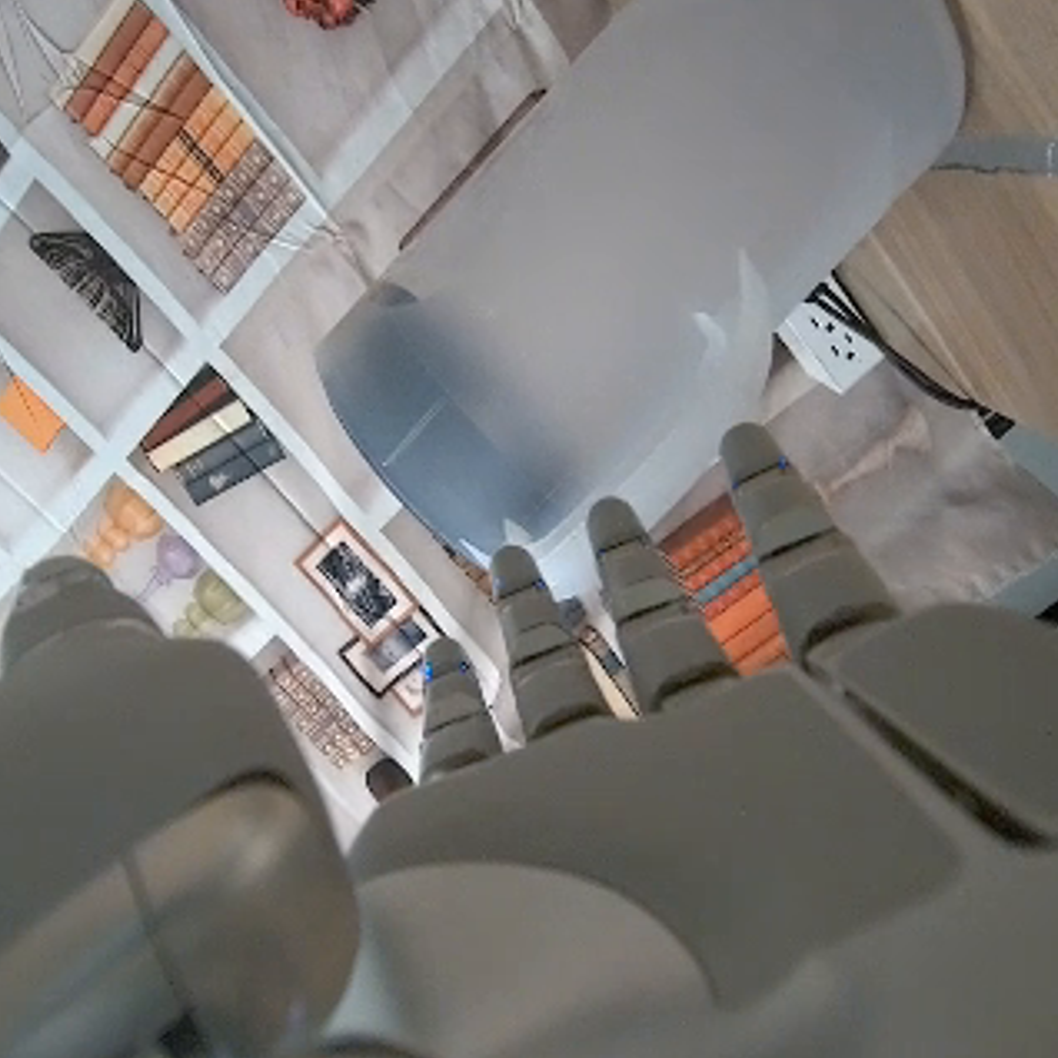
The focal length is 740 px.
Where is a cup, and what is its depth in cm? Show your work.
Pixel: (683, 224)
Endpoints: (533, 111), (775, 330)
Apparent span = √((775 - 533)² + (330 - 111)²) = 326 px
Real span ≈ 12.8 cm
Depth = focal length × real span / apparent span = 740 × 12.8 / 326 = 29.1 cm
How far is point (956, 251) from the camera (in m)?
0.388
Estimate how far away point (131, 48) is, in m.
0.564
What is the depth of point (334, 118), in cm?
58.0
